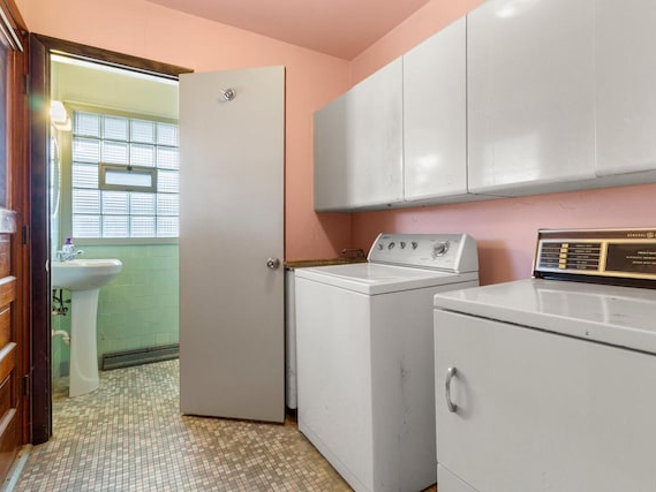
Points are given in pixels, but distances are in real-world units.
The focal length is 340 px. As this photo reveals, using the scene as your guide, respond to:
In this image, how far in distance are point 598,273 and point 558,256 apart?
147 millimetres

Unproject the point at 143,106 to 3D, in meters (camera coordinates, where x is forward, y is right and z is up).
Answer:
(2.99, -1.61, 1.21)

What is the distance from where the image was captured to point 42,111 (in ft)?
5.71

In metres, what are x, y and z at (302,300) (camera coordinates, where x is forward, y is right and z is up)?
(1.80, -0.13, -0.28)

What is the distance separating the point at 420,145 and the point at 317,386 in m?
1.25

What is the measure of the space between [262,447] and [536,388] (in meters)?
1.44

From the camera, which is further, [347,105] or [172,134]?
[172,134]

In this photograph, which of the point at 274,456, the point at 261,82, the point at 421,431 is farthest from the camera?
the point at 261,82

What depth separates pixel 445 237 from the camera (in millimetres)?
1698

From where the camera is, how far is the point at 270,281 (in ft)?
6.69

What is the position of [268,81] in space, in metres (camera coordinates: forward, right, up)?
(2.03, -0.35, 0.97)

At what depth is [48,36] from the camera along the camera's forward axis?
69.2 inches

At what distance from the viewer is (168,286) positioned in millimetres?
3061

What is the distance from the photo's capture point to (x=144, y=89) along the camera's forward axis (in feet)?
9.77

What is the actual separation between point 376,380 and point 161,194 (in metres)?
2.66

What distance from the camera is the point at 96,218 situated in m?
2.83

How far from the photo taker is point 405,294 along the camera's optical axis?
54.0 inches

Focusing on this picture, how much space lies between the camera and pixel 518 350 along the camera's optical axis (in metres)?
0.85

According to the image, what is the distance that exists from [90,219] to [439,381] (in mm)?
2958

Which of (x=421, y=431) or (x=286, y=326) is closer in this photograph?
(x=421, y=431)

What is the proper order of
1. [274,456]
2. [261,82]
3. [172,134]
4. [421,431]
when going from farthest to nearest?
[172,134]
[261,82]
[274,456]
[421,431]

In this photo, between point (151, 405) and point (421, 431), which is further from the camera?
point (151, 405)

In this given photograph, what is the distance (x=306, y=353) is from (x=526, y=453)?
3.67 ft
